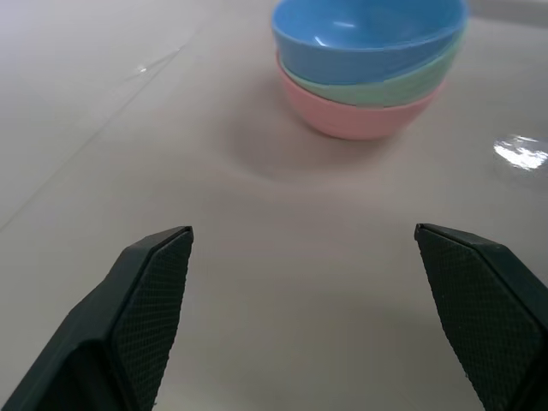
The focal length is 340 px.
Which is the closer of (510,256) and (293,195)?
(510,256)

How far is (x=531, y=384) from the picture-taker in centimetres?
6.0

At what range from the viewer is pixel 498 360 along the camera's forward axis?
0.07 meters

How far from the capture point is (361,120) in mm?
238

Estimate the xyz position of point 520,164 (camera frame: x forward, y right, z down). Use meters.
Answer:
(0.255, 0.189, -0.032)

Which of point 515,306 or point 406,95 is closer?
point 515,306

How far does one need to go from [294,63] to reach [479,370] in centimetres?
20.6

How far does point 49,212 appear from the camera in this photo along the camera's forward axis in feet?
0.81

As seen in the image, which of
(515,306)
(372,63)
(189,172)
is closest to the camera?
(515,306)

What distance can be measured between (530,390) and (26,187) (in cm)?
31.7

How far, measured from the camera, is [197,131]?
0.938 ft

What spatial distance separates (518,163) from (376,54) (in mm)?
153

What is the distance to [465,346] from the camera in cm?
7.6

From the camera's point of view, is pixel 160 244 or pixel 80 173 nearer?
pixel 160 244

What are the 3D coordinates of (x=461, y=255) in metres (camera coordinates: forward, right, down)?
(0.078, 0.044, 0.011)

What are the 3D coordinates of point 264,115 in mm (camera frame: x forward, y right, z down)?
(289, -9, -79)

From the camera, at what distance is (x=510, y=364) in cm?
6.3

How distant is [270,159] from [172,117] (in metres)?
0.10

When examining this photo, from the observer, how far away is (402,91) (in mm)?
214

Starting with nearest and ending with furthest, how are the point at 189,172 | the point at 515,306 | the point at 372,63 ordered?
the point at 515,306, the point at 372,63, the point at 189,172

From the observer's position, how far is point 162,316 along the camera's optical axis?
75 mm

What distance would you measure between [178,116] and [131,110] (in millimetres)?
48

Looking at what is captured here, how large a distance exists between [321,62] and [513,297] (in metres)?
0.18
